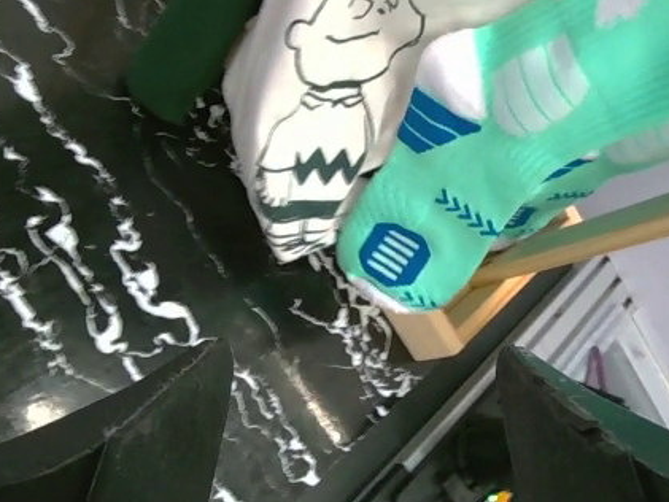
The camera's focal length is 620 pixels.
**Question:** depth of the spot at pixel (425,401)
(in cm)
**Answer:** 54.4cm

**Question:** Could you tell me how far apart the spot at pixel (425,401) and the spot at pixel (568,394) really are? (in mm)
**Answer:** 454mm

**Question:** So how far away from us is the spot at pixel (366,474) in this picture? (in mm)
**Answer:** 497mm

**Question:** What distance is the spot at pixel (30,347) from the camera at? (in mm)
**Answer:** 402mm

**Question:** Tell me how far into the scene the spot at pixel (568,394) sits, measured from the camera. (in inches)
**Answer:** 4.2in

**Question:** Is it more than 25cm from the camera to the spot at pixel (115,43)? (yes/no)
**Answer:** yes

